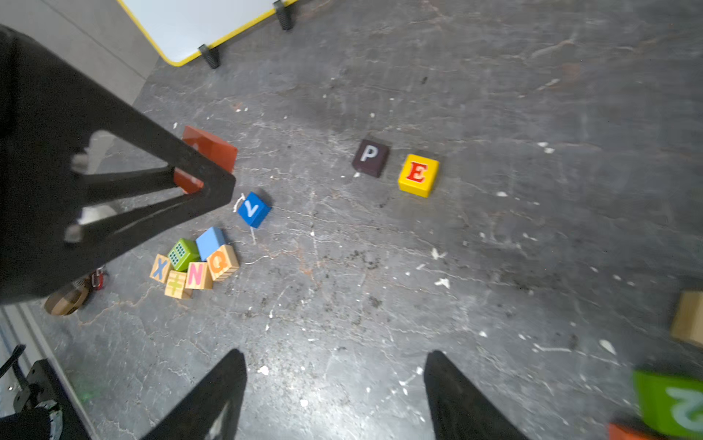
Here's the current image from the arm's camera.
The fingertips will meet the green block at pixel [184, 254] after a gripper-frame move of 193 mm to the left, 84 mm down and 191 mm forward.
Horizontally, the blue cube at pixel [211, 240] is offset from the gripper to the left.
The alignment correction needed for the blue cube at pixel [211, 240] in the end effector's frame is 158 mm to the left and 68 mm down.
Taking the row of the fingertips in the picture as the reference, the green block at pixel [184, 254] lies above it.
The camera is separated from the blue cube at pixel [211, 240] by 302 mm.
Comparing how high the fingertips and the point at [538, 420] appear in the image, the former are higher.
